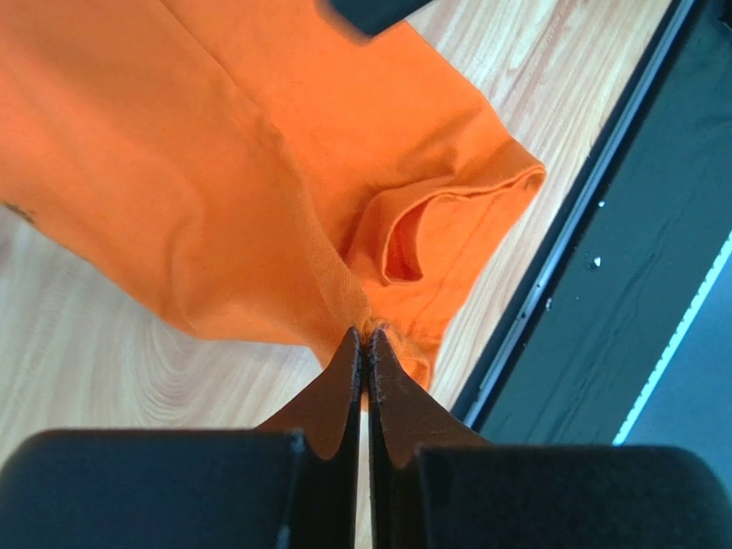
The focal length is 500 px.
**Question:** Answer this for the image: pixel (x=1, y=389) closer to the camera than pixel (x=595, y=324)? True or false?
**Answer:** true

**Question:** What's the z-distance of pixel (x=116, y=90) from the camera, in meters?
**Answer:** 0.213m

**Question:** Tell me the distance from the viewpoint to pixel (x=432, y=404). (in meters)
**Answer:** 0.090m

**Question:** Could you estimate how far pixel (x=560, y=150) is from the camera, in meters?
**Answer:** 0.297m

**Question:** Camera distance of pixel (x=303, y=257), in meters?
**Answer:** 0.233m

